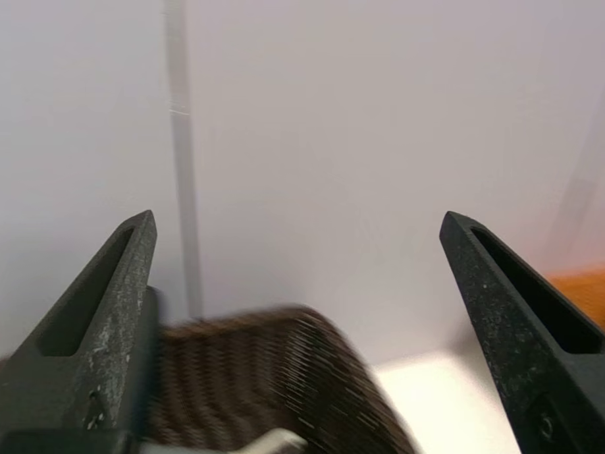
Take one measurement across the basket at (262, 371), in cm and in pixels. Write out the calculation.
Actual size ≈ 18.4 cm
Opposite edges: (159, 385), (375, 386)
Apparent size = √((375 - 159)² + (386 - 385)²) = 216 px
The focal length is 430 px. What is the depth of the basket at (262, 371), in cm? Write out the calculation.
Depth = focal length · actual size / apparent size = 430 · 18.4 / 216 = 36.6 cm
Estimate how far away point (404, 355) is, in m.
0.478
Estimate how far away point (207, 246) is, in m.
0.348
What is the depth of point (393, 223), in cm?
39.0
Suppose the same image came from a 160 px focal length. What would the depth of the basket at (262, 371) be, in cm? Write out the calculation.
Depth = focal length · actual size / apparent size = 160 · 18.4 / 216 = 13.6 cm
